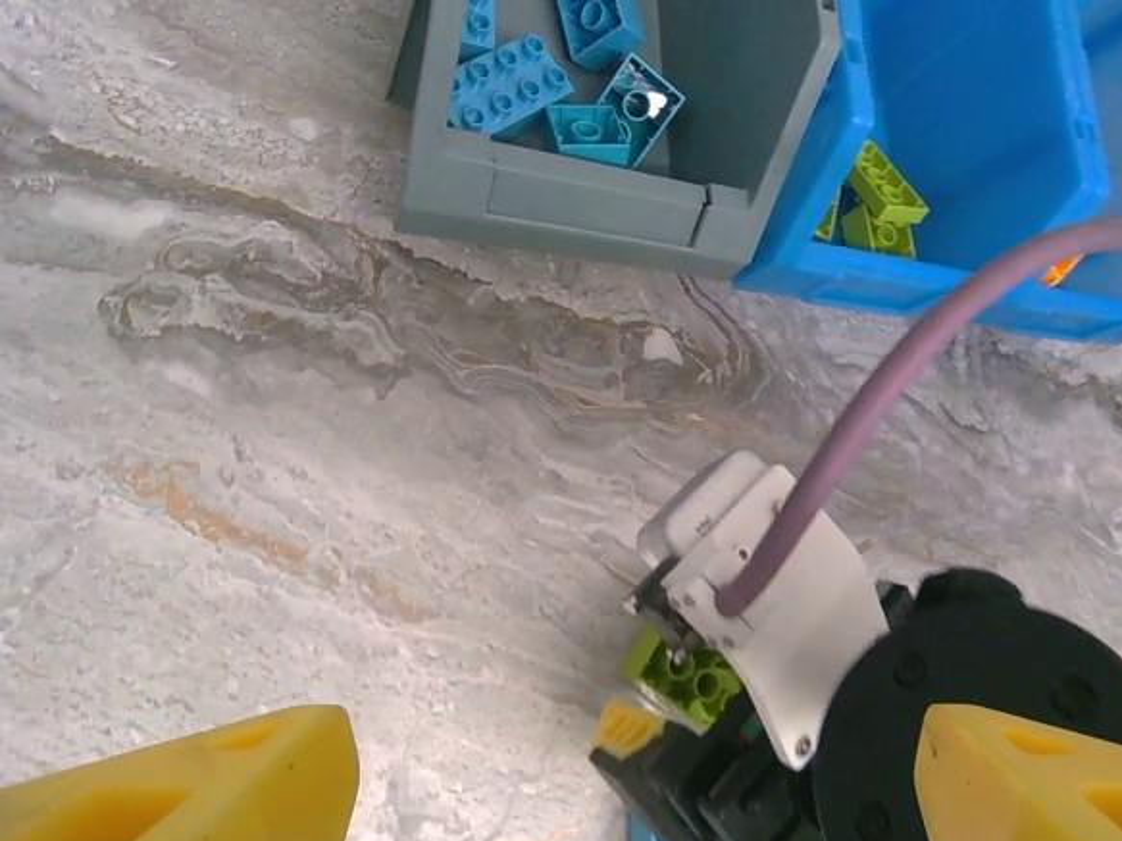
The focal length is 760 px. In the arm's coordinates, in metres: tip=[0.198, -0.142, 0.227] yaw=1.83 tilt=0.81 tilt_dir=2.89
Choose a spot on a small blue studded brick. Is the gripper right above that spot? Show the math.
Small blue studded brick: pixel (605, 29)
Where the gripper would land: (373, 682)
Gap right in the image ~ 0.078 m
Gap up in the image ~ 0.296 m
Image right, in the arm's axes = (cos(yaw), sin(yaw)) = (cos(1.83), sin(1.83)) = (-0.256, 0.967)
Image up, in the arm's axes = (-sin(yaw), cos(yaw)) = (-0.967, -0.256)
Move = gap right * image right + gap up * image up = 0.078 * (-0.256, 0.967) + 0.296 * (-0.967, -0.256) = (-0.306, 0.000) m
Goal = tip + move = (0.198, -0.142) + (-0.306, 0.000) = (-0.108, -0.142) m
Length of the move = sqrt((-0.306)**2 + 0.000**2) = 0.306 m
Lined up (within 0.02 m)? 0.306 >= 0.02, so no
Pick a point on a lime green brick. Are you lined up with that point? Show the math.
Lime green brick: pixel (874, 235)
Where the gripper would land: (373, 682)
Gap right in the image ~ 0.242 m
Gap up in the image ~ 0.230 m
Image right, in the arm's axes = (cos(yaw), sin(yaw)) = (cos(1.83), sin(1.83)) = (-0.256, 0.967)
Image up, in the arm's axes = (-sin(yaw), cos(yaw)) = (-0.967, -0.256)
Move = gap right * image right + gap up * image up = 0.242 * (-0.256, 0.967) + 0.230 * (-0.967, -0.256) = (-0.284, 0.175) m
Goal = tip + move = (0.198, -0.142) + (-0.284, 0.175) = (-0.086, 0.033) m
Length of the move = sqrt((-0.284)**2 + 0.175**2) = 0.334 m
Lined up (within 0.02 m)? 0.334 >= 0.02, so no
